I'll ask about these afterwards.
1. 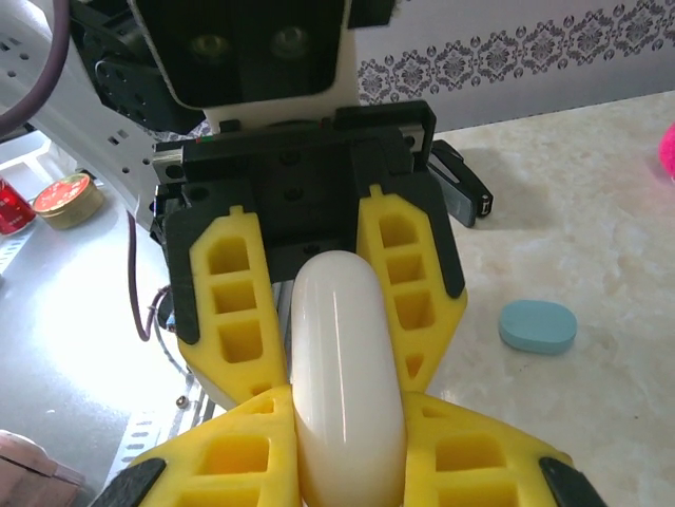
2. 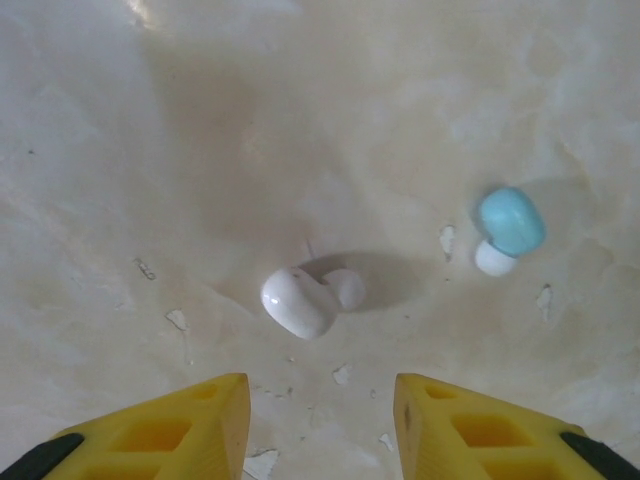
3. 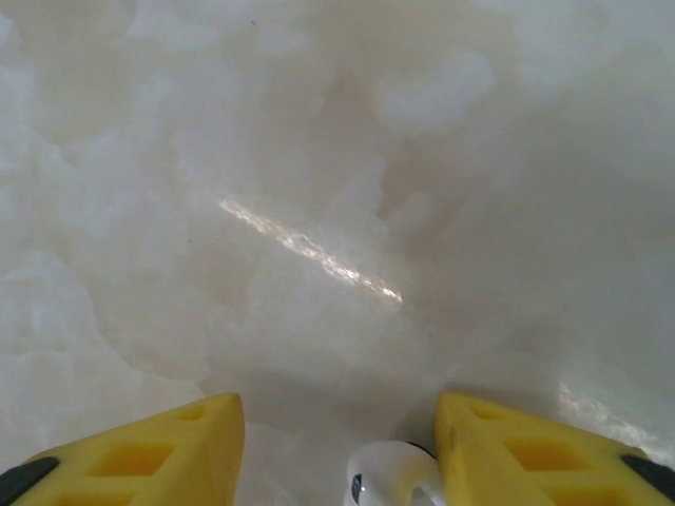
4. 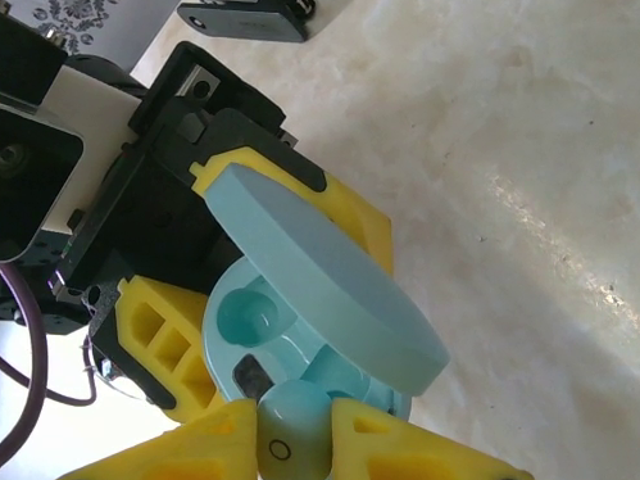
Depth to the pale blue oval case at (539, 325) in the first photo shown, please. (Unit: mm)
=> Its depth is about 340 millimetres.
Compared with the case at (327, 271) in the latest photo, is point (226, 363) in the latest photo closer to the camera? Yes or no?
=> no
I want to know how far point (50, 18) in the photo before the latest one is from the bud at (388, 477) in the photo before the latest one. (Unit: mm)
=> I'd say 151 millimetres.
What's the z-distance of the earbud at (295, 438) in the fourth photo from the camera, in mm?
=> Maybe 84 millimetres.
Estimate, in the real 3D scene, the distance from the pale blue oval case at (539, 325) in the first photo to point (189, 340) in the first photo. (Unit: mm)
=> That's roughly 314 millimetres.
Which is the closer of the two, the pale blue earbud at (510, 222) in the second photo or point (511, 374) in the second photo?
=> The pale blue earbud at (510, 222) in the second photo is nearer the lens.
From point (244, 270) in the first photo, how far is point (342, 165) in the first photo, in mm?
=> About 49 millimetres apart.
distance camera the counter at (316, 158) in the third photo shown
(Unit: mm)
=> That's 100 millimetres.
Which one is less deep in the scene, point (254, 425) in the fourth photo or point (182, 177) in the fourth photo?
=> That would be point (254, 425) in the fourth photo.
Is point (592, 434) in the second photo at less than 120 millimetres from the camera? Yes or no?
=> no
